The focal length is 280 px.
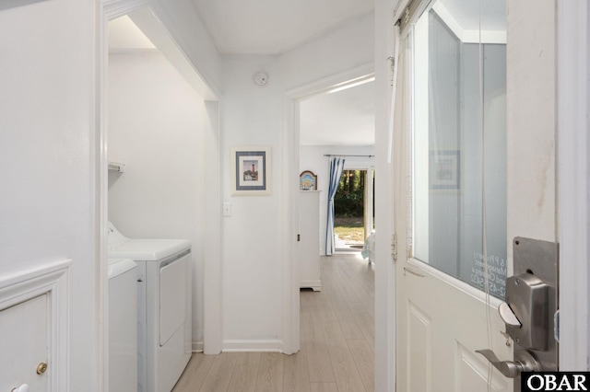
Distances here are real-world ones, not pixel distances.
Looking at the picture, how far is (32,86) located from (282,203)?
6.30 feet

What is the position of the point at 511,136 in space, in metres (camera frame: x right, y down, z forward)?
(0.42, -0.12, 0.54)

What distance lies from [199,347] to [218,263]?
76 cm

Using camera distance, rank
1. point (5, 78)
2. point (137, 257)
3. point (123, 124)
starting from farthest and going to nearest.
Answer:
point (123, 124) → point (137, 257) → point (5, 78)

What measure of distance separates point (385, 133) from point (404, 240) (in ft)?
1.80

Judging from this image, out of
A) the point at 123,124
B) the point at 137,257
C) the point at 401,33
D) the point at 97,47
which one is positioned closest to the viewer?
the point at 97,47

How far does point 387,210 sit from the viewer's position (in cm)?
135

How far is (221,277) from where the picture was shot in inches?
97.7

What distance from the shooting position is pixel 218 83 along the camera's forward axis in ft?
7.82

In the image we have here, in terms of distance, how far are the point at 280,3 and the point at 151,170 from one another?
66.1 inches

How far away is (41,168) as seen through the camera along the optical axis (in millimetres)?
735

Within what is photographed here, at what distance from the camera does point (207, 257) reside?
2.40m

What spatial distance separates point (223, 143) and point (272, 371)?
6.37 ft

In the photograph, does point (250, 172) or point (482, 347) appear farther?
point (250, 172)

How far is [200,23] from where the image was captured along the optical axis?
1972 millimetres

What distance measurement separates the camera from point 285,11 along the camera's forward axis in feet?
6.37

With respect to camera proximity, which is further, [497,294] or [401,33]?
[401,33]

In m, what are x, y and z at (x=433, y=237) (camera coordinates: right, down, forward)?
(0.51, 0.16, 1.02)

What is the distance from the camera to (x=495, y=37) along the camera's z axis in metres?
0.67

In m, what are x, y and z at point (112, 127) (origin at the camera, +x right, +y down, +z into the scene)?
(-1.58, -0.59, 2.40)

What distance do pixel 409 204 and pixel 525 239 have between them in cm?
68

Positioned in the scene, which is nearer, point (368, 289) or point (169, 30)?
point (169, 30)

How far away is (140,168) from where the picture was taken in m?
2.42
